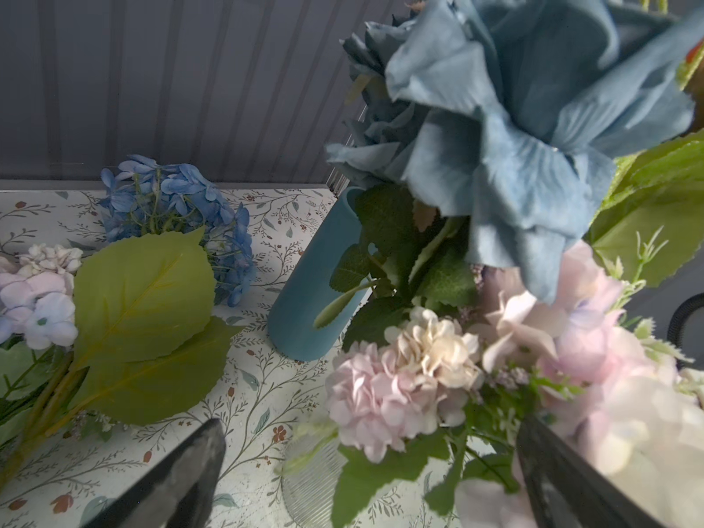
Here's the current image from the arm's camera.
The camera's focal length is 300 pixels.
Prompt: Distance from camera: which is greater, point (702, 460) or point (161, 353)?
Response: The farther one is point (161, 353).

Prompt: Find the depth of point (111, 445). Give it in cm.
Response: Point (111, 445) sits about 26.5 centimeters away.

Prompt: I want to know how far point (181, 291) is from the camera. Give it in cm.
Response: 28.1 centimeters, roughly.

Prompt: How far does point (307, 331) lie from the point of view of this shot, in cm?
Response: It's about 36.3 centimeters away.

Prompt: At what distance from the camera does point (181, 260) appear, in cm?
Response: 28.1 centimeters from the camera.

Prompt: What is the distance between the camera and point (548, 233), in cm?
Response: The depth is 7.7 centimeters.

